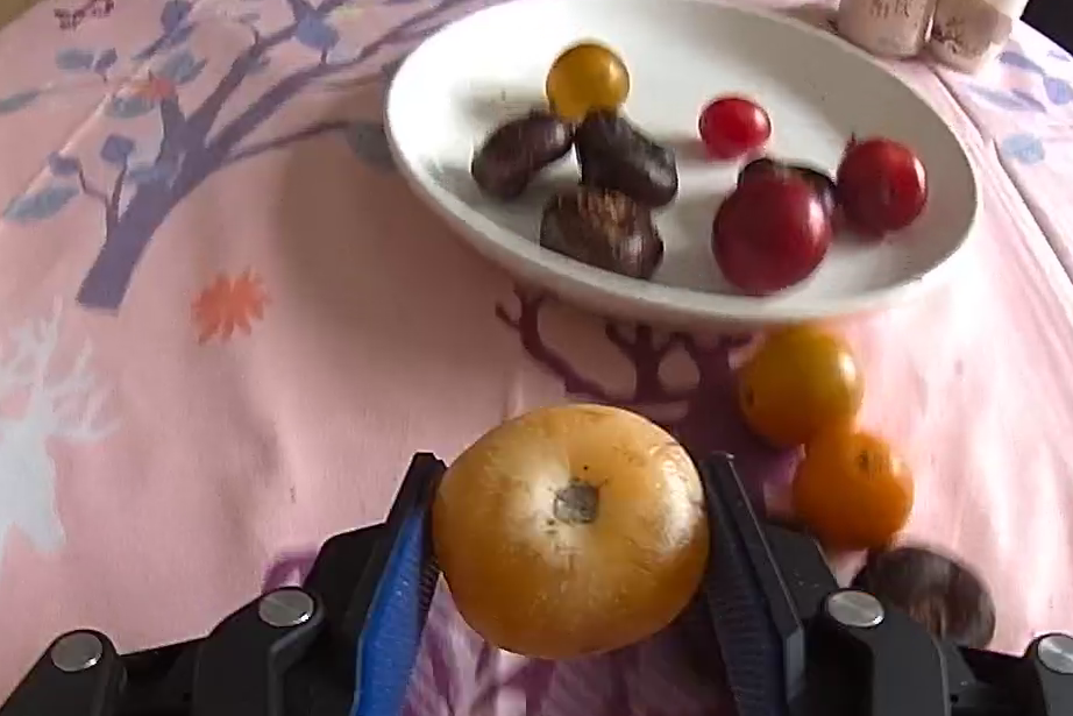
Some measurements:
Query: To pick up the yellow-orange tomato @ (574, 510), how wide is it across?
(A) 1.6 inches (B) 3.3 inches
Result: (A) 1.6 inches
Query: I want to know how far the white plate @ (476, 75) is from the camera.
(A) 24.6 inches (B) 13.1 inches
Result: (B) 13.1 inches
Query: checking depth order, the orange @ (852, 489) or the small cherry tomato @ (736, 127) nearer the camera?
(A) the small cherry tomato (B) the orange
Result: (B) the orange
